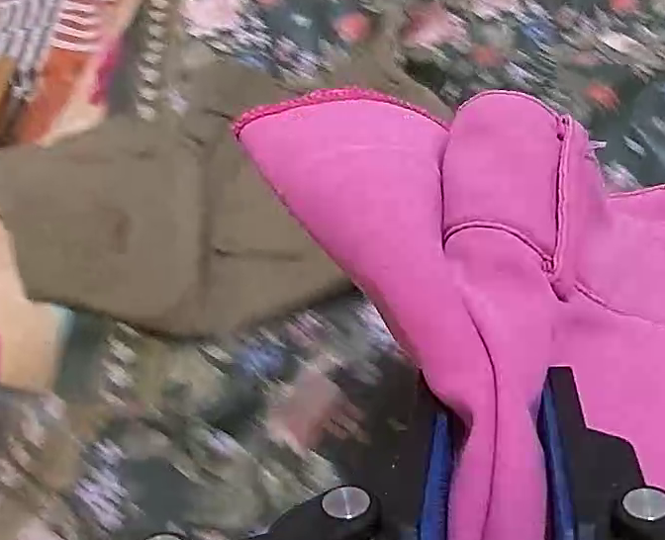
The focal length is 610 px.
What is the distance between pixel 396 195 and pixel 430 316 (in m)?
0.033

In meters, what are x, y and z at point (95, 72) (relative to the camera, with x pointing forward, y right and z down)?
(0.517, -0.230, -0.174)

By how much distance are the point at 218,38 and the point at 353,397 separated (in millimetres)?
359

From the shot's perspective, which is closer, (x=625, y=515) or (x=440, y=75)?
(x=625, y=515)

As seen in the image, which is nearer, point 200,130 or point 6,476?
point 6,476

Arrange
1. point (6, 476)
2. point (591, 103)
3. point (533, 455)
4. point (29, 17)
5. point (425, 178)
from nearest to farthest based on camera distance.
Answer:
1. point (533, 455)
2. point (425, 178)
3. point (6, 476)
4. point (591, 103)
5. point (29, 17)

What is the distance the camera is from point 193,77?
462 mm

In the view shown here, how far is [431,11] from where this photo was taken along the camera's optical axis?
1.614 feet

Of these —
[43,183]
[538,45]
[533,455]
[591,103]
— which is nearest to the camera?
[533,455]

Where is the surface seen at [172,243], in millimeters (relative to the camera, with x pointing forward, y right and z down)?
(387, -105, -16)

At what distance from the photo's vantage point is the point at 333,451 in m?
0.242

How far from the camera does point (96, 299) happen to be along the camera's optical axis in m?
0.350

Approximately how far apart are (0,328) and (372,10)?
0.390 meters

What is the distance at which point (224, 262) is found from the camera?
0.390 meters

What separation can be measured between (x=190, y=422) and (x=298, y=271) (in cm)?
11.3

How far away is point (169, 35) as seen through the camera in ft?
1.620

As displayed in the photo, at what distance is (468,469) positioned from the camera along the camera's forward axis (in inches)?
3.68

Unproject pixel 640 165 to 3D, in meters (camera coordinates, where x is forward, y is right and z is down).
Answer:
(0.318, 0.178, -0.061)

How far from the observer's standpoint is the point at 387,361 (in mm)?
266

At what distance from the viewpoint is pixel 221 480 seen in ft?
0.945

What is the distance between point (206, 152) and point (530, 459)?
1.227 ft

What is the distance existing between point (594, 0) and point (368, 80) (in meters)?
0.246
